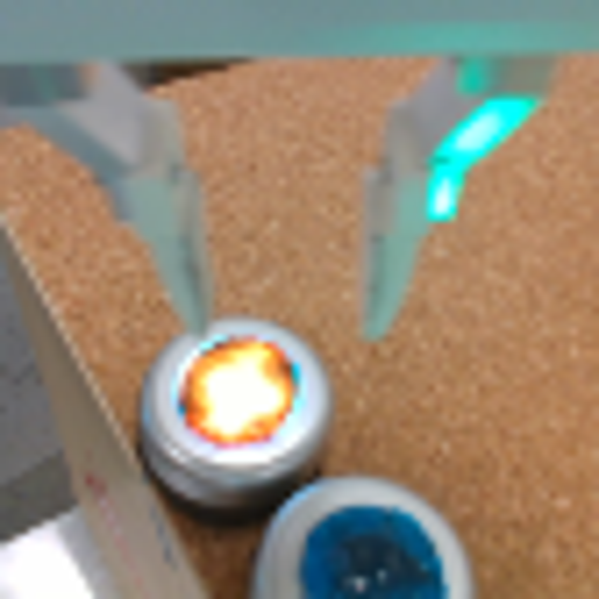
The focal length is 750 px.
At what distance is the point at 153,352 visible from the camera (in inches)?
12.17

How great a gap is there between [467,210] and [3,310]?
3.484ft

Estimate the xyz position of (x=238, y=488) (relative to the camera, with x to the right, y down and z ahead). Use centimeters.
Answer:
(-2.2, 6.1, 24.5)

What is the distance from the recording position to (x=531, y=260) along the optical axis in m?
0.362

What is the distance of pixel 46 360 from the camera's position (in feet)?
1.389

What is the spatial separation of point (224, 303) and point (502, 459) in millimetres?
133

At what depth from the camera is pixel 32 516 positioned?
1466 mm

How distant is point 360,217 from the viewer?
369 mm

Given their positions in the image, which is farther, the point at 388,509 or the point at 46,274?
the point at 46,274

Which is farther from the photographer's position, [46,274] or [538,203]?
[538,203]

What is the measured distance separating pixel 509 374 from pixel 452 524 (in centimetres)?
7.4

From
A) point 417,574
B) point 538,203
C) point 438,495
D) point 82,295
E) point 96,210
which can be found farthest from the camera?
point 538,203

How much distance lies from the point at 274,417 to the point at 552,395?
132 millimetres

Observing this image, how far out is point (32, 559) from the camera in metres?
0.770

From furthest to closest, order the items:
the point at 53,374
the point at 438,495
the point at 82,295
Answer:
the point at 53,374
the point at 82,295
the point at 438,495

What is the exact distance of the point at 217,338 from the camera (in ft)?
0.874

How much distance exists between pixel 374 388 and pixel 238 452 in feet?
0.272

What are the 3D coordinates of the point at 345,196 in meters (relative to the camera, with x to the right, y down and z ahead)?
(0.020, -0.053, 0.377)

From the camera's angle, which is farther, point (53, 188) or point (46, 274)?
point (53, 188)

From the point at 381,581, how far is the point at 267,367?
0.078m

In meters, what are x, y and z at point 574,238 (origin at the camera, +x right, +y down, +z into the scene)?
(0.133, -0.031, 0.374)

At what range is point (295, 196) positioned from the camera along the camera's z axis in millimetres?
374

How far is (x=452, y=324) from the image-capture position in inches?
13.11
